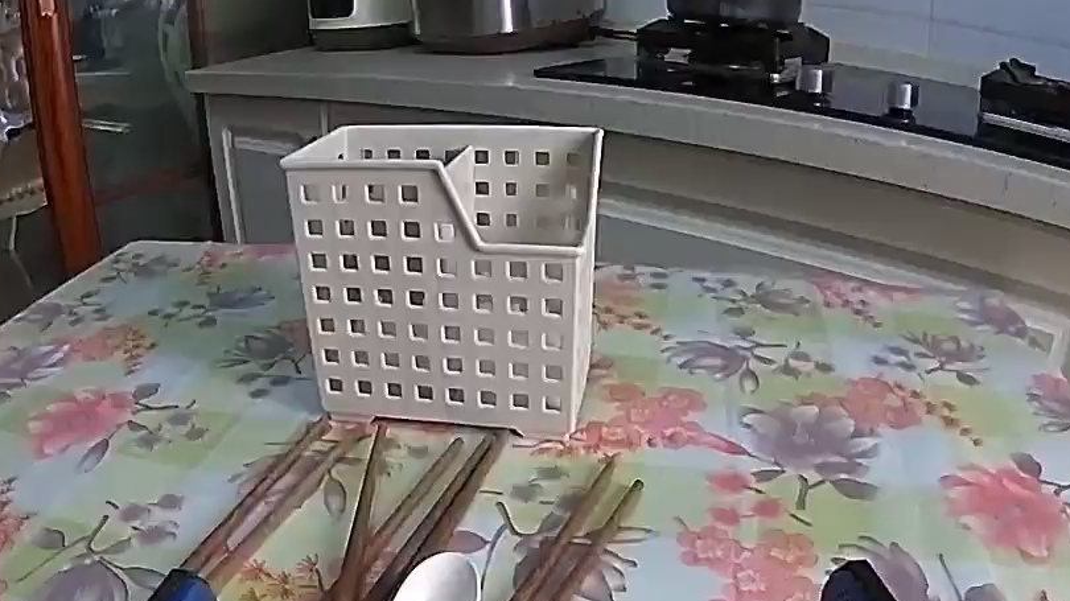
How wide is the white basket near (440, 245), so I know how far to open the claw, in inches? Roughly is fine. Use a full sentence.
The width of the white basket near (440, 245) is 6 inches.
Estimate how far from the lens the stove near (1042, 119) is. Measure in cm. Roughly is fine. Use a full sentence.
The camera sees the stove near (1042, 119) at a depth of 76 centimeters.
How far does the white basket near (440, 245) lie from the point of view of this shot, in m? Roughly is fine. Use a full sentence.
The z-distance from the camera to the white basket near (440, 245) is 0.38 meters.
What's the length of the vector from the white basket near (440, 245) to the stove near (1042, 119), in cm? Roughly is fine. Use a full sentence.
The white basket near (440, 245) and the stove near (1042, 119) sit about 76 centimeters from each other.
